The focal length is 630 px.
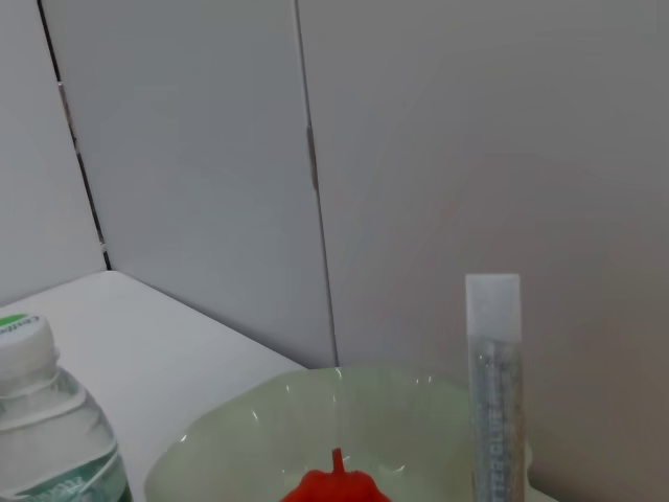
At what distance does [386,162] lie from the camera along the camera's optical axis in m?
0.412

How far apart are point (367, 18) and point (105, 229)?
1.704 ft

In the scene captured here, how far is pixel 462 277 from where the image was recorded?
1.311 ft

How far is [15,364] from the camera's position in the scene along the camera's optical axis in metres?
0.272

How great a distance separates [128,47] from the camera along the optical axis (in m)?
0.594

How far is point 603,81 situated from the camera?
0.298 meters

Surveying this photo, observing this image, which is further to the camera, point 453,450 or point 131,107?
point 131,107

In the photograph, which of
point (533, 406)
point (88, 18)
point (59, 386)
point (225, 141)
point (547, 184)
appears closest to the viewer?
point (59, 386)

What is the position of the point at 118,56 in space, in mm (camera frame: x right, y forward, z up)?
(-214, 613, 188)

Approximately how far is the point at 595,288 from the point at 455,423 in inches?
5.03

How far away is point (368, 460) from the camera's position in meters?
0.429

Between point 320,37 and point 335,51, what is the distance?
0.050 ft

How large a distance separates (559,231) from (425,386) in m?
0.150

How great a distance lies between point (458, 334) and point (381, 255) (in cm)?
7.7

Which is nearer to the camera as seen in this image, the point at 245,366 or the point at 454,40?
the point at 454,40

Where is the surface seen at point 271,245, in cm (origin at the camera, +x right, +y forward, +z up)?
(-6.0, 54.2, 0.6)

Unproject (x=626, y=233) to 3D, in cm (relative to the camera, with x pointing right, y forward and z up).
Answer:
(14.1, 31.6, 0.9)

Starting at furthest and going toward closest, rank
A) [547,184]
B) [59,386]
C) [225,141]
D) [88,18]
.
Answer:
[88,18], [225,141], [547,184], [59,386]

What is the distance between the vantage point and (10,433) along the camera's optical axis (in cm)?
28.1

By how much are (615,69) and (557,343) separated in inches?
6.11

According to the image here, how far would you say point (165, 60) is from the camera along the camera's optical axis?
0.556 m

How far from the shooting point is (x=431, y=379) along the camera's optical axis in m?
0.433
